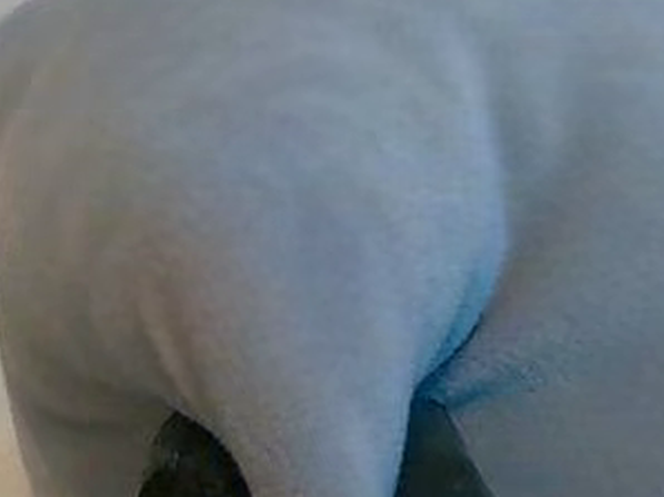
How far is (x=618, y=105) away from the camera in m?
0.115

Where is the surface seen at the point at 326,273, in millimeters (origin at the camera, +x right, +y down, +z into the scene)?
(-1, 2, 75)

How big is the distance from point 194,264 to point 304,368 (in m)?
0.015

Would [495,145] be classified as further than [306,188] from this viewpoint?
Yes

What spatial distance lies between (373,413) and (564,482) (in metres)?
0.041

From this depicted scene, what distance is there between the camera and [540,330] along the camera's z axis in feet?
0.330

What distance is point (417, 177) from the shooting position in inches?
3.69

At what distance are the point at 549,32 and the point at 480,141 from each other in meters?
0.027

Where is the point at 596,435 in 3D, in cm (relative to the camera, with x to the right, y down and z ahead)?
(2.9, 2.1, 10.1)

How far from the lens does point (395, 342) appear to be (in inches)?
2.96

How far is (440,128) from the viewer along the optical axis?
0.103 m

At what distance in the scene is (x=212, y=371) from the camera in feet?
0.231

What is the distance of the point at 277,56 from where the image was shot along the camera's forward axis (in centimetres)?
10.5

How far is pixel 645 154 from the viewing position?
0.364 ft

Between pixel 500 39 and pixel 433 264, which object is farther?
pixel 500 39

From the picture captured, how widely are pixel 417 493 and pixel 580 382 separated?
1.60 inches

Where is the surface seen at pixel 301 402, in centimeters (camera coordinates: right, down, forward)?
(-0.2, 1.1, 6.6)

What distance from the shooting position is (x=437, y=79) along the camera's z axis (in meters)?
0.110

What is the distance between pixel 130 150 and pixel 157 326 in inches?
0.96

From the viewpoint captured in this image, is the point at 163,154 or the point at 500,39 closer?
the point at 163,154
